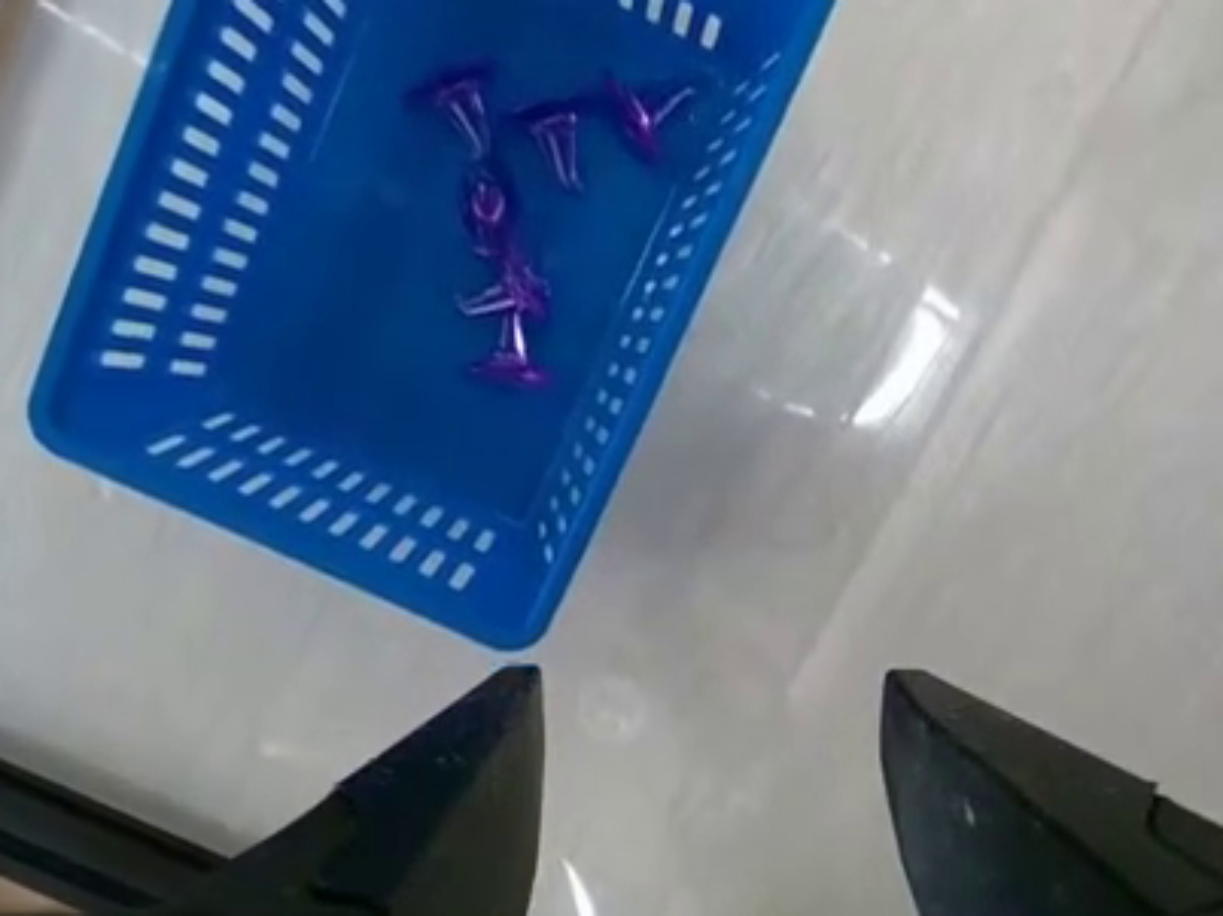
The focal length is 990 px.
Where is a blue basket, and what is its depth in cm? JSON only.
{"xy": [257, 388], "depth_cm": 24.3}
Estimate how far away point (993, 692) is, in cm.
26.5
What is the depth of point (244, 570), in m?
0.260
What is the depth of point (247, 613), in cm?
26.2
